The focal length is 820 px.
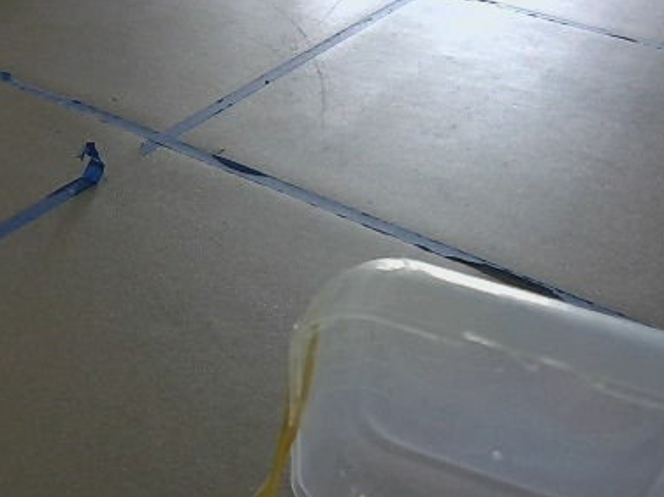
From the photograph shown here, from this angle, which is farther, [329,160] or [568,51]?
[568,51]

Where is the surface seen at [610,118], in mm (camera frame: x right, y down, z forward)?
(199, -93, 581)

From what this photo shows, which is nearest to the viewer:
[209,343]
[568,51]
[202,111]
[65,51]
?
[209,343]

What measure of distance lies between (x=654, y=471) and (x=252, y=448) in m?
0.141

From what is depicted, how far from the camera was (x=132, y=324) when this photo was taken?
1.184 feet

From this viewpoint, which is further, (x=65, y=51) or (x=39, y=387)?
(x=65, y=51)

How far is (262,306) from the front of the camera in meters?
0.379

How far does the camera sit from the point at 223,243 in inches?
16.37

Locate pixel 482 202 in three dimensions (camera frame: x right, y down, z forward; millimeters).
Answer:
(87, -26, 472)

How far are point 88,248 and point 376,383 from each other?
19.0 cm

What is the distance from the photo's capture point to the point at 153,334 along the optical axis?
357 mm

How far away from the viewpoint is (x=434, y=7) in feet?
2.426

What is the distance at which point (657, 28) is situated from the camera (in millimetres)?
750

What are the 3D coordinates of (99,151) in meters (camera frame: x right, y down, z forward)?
(-0.138, -0.057, 0.479)

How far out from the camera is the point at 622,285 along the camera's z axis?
1.378 feet

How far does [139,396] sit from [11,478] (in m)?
0.056

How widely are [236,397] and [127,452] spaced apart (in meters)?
0.048

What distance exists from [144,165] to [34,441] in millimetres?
204

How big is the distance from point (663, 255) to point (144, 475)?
0.297m

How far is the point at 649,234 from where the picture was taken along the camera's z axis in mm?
462

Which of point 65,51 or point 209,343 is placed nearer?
point 209,343

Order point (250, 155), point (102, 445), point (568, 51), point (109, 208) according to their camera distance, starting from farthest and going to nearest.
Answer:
point (568, 51) → point (250, 155) → point (109, 208) → point (102, 445)

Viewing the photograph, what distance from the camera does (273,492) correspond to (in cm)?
29.2
